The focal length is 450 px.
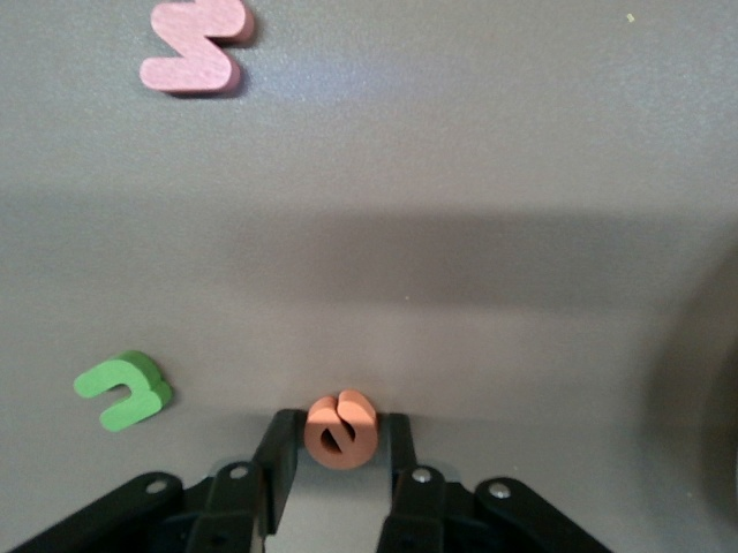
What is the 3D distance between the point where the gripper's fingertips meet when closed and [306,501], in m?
0.027

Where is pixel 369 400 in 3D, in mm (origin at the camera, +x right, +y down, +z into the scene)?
(-1, 42, 153)

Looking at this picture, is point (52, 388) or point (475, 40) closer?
point (475, 40)

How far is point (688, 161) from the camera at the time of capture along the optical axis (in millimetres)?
130

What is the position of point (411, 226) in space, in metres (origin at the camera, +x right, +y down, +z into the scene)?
(0.012, -0.016, 0.138)

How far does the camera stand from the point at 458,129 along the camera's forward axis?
13.0cm

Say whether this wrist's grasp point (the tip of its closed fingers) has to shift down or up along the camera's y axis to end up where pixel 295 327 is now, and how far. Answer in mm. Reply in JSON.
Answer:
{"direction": "up", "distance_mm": 43}

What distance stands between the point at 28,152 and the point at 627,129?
180 mm

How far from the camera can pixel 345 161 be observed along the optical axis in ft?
0.437

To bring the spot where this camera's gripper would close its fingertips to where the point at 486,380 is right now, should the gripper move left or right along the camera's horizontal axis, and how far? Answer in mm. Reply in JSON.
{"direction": "right", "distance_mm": 49}

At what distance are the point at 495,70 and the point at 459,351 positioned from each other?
0.283 ft

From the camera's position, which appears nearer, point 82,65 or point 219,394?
point 82,65

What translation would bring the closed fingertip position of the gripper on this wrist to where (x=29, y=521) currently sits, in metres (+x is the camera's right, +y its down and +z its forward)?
(-0.121, 0.034, 0.008)

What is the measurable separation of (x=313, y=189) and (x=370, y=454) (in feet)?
0.293

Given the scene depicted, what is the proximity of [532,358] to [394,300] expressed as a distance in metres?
0.050

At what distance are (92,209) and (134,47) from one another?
5.0 centimetres

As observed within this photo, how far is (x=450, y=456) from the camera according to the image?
0.517 ft

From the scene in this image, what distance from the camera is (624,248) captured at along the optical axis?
0.137m

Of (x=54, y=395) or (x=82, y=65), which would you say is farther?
(x=54, y=395)

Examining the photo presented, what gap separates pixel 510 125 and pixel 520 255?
0.128 ft

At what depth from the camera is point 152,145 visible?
134mm

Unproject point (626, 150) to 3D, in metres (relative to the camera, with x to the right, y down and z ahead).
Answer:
(0.075, -0.038, 0.130)

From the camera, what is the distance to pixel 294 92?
0.423ft

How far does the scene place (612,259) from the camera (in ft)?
0.453

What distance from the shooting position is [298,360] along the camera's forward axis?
5.91 inches
